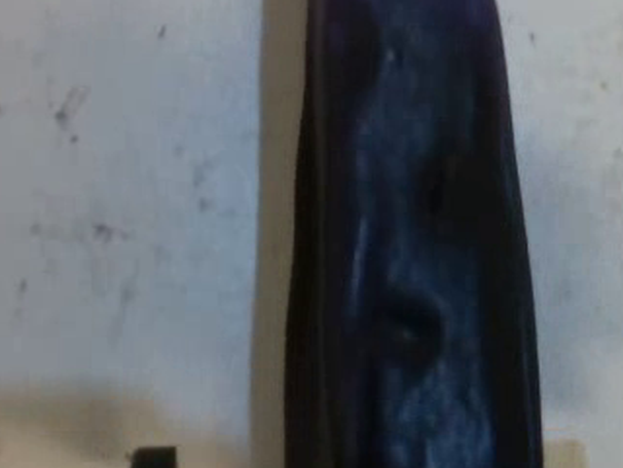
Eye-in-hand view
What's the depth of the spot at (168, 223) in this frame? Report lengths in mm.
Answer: 219
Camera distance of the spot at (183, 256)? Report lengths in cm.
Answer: 21.9
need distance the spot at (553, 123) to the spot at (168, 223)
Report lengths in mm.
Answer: 77
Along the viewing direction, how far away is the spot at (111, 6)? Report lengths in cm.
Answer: 21.9
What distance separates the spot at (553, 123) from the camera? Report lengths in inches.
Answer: 9.2
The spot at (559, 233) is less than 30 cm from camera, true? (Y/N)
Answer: Y
